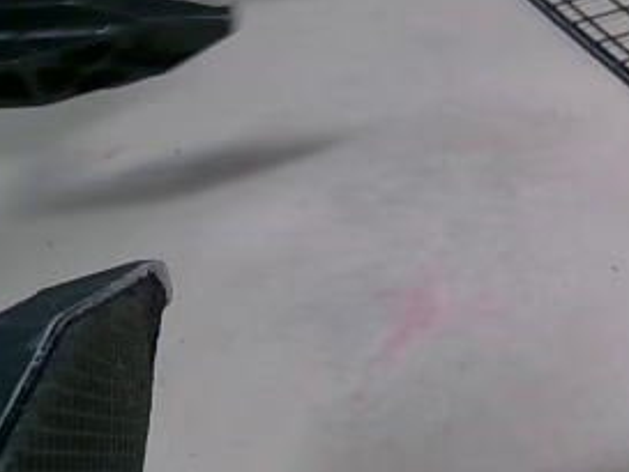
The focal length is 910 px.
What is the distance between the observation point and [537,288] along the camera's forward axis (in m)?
0.184

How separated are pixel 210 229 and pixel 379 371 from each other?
2.48 inches

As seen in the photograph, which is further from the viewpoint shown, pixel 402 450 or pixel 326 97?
pixel 326 97

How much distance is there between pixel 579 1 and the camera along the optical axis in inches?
10.53

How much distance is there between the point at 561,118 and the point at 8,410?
0.607 feet

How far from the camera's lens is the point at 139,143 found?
0.251 meters

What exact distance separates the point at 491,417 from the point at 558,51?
0.127 meters

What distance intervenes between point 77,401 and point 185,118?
18.6 cm

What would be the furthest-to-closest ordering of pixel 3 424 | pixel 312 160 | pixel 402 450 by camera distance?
pixel 312 160 > pixel 402 450 > pixel 3 424

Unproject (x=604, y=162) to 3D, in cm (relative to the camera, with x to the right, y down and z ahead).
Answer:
(6.9, -1.7, 21.0)

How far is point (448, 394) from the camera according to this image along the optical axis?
6.64 inches

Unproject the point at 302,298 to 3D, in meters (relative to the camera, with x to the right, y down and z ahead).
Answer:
(-0.002, 0.013, 0.195)

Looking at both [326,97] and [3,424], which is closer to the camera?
[3,424]

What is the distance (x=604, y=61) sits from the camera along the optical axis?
241 millimetres

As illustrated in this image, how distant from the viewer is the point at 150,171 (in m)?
0.241

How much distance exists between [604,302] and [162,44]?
104 mm

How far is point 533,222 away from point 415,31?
0.094 m

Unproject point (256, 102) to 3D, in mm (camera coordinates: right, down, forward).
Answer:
(-16, -37, 257)

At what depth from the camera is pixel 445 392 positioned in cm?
16.9

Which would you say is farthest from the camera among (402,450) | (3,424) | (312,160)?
(312,160)

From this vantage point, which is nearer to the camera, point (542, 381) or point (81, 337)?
point (81, 337)

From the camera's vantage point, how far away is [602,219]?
196mm

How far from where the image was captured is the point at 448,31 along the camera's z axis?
0.881 feet
